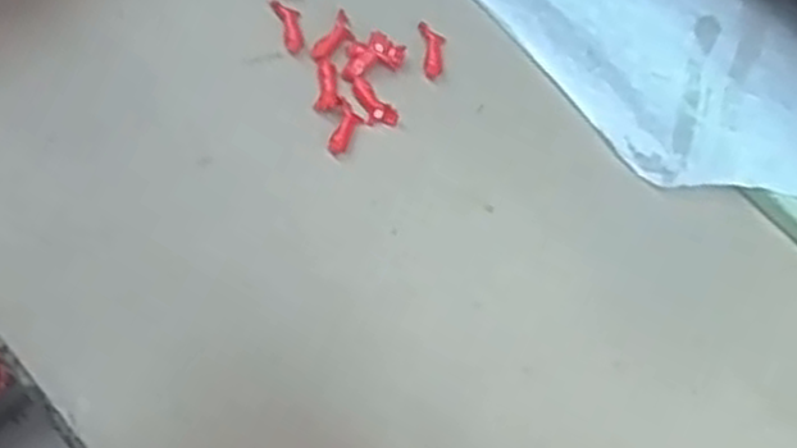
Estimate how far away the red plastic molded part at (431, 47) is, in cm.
37.3
